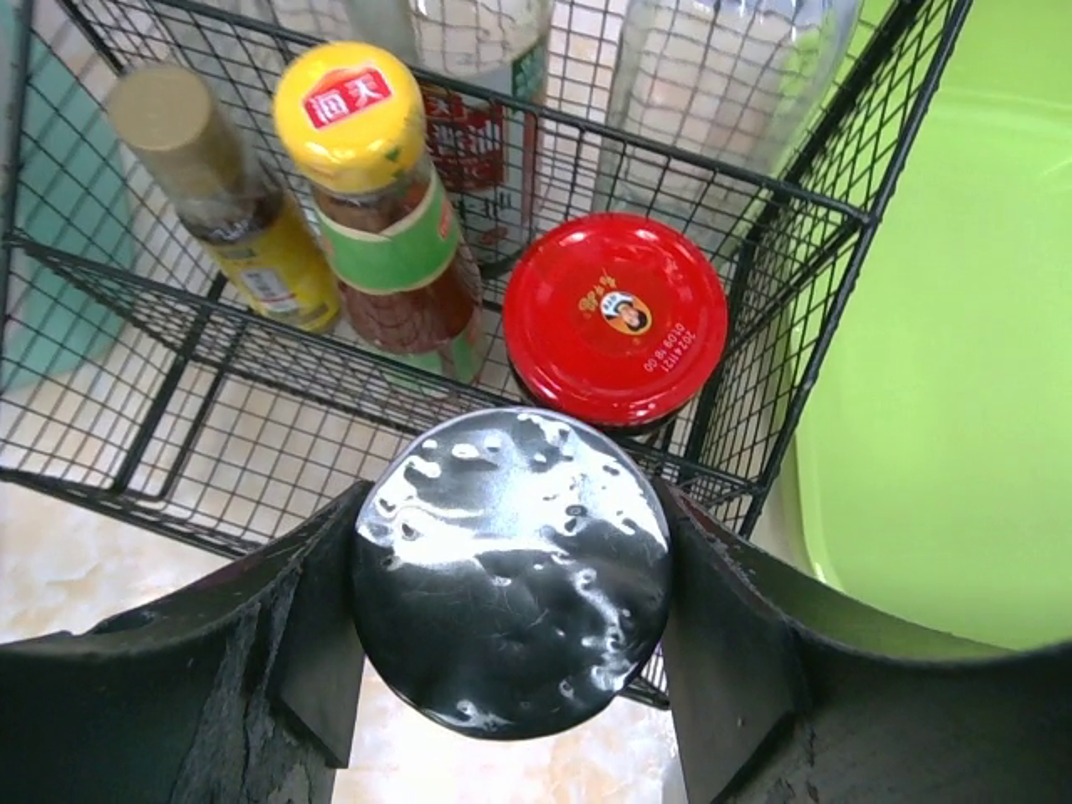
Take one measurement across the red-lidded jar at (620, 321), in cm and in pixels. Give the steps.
True span ≈ 6.4 cm
Endpoints: (513, 277), (717, 362)
Apparent span = √((717 − 513)² + (362 − 277)²) = 221 px
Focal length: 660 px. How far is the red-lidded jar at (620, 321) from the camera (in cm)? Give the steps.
Depth = focal length × true span ÷ apparent span = 660 × 6.4 ÷ 221 = 19.1 cm
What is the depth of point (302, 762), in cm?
9.3
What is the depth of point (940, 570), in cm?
34.0
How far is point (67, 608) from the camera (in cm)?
32.7
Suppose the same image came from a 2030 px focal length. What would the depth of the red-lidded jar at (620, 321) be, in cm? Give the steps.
Depth = focal length × true span ÷ apparent span = 2030 × 6.4 ÷ 221 = 58.8 cm
